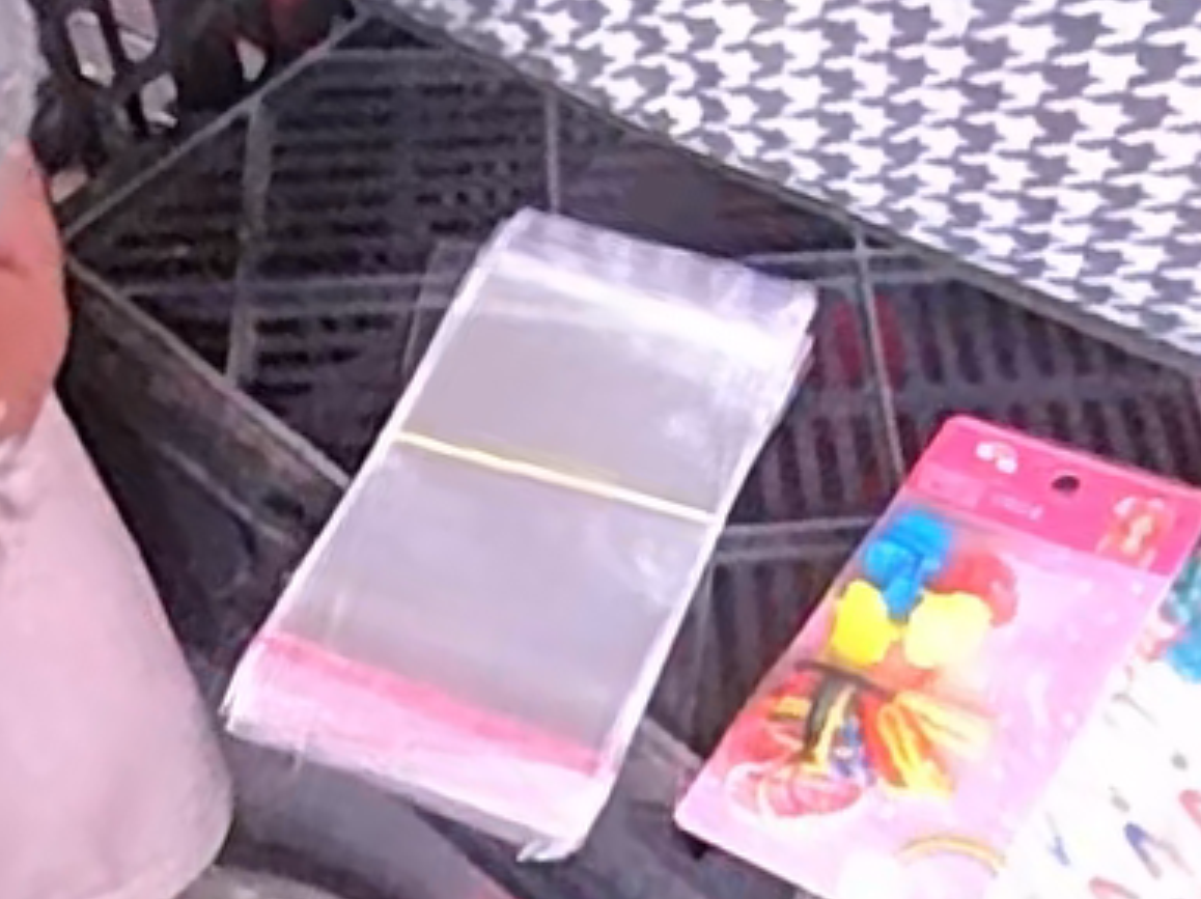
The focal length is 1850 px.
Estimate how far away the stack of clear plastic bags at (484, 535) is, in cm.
48.4
